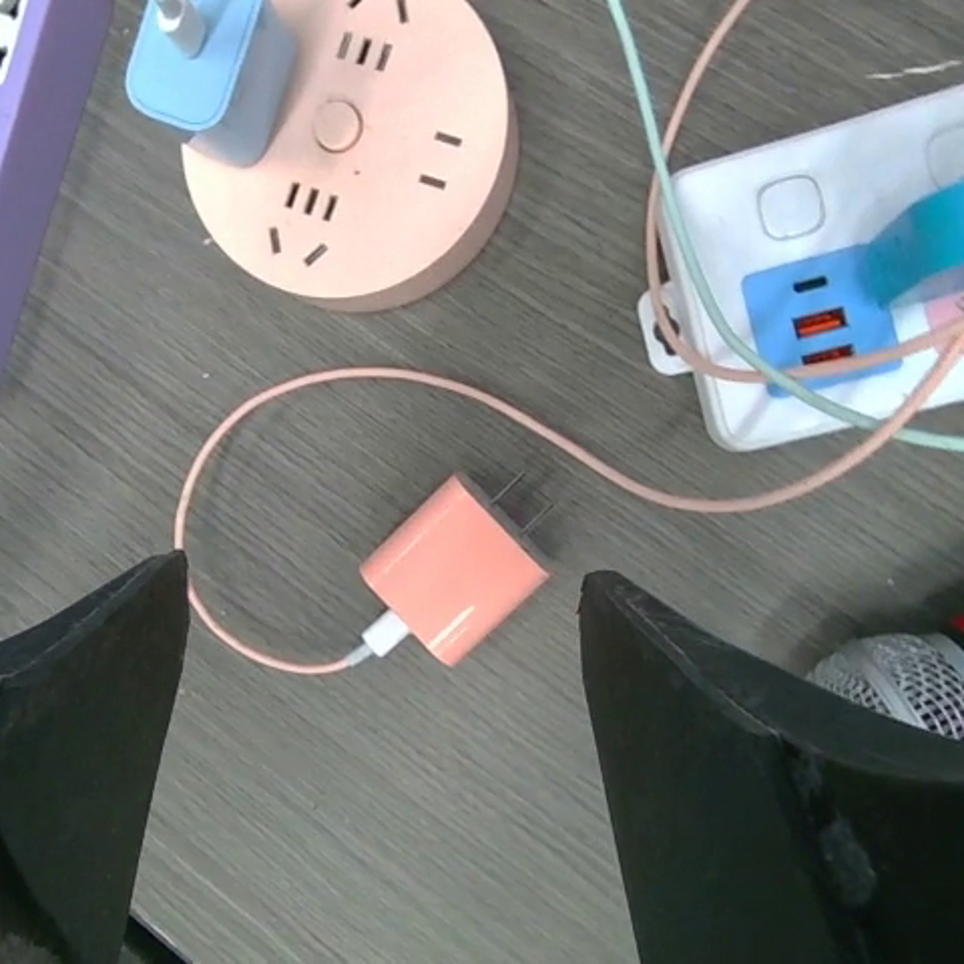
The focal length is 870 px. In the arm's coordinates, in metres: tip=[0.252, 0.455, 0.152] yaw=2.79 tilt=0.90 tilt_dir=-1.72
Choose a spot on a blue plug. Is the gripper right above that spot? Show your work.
Blue plug: at (213, 59)
Spot straight below the gripper: (477, 539)
Error right in the picture ≈ -0.058 m
Error up in the picture ≈ 0.121 m
Picture right, in the arm's axes = (cos(yaw), sin(yaw)) = (cos(2.79), sin(2.79)) = (-0.939, 0.344)
Picture up, in the arm's axes = (-sin(yaw), cos(yaw)) = (-0.344, -0.939)
Move = error right · picture right + error up · picture up = -0.058 · (-0.939, 0.344) + 0.121 · (-0.344, -0.939) = (0.013, -0.134) m
New position = tip + move = (0.252, 0.455) + (0.013, -0.134) = (0.265, 0.321) m
Length of the move = √(0.013² + (-0.134)²) = 0.135 m
Lined up (within 0.02 m)? 0.135 ≥ 0.02, so no
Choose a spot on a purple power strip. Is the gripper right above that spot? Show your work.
Purple power strip: at (1, 55)
Spot straight below the gripper: (477, 539)
Error right in the picture ≈ -0.155 m
Error up in the picture ≈ 0.154 m
Picture right, in the arm's axes = (cos(yaw), sin(yaw)) = (cos(2.79), sin(2.79)) = (-0.939, 0.344)
Picture up, in the arm's axes = (-sin(yaw), cos(yaw)) = (-0.344, -0.939)
Move = error right · picture right + error up · picture up = -0.155 · (-0.939, 0.344) + 0.154 · (-0.344, -0.939) = (0.093, -0.198) m
New position = tip + move = (0.252, 0.455) + (0.093, -0.198) = (0.345, 0.257) m
Length of the move = √(0.093² + (-0.198)²) = 0.219 m
Lined up (within 0.02 m)? 0.219 ≥ 0.02, so no
